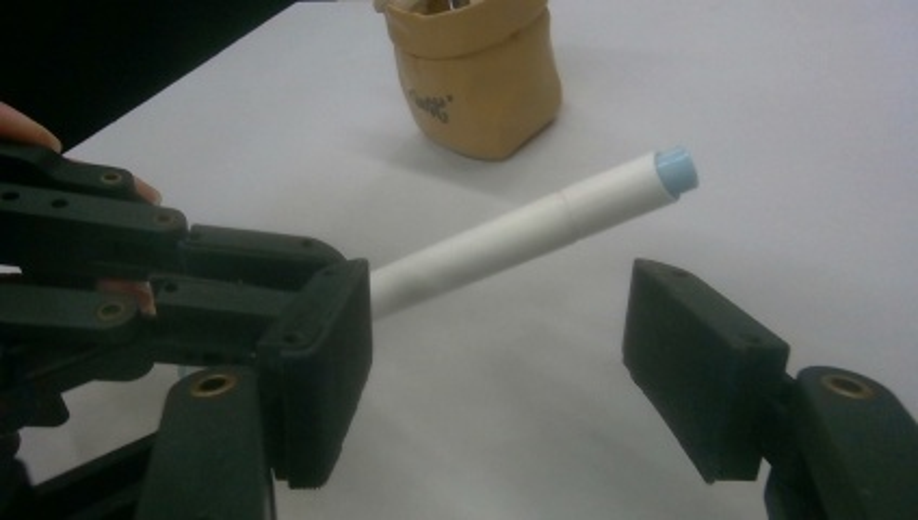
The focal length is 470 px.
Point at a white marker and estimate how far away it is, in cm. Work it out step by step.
Position in the image: (635, 189)
Edges: (520, 208), (539, 254)
Size in the image = sqrt((539 - 520)^2 + (254 - 208)^2) = 50 px
True size ≈ 1.2 cm
Distance = focal length * true size / size in the image = 470 * 1.2 / 50 = 11.3 cm
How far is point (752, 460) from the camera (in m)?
0.065
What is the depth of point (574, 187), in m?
0.110
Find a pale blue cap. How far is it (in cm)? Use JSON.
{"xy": [676, 172], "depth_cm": 10.1}
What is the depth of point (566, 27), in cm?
32.3
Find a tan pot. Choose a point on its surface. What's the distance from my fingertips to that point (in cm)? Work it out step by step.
Where the fingertips would meet: pixel (495, 287), depth ≈ 11.2 cm
Tan pot: pixel (479, 81), depth ≈ 20.9 cm
Ahead = object depth - fingertip depth = 20.9 - 11.2 = 9.7 cm
Right of the fingertips ≈ 0.1 cm
Down from the fingertips ≈ -8.6 cm
Distance = sqrt(ahead^2 + right^2 + down^2) = sqrt(9.7^2 + 0.1^2 + (-8.6)^2) = 13.0 cm
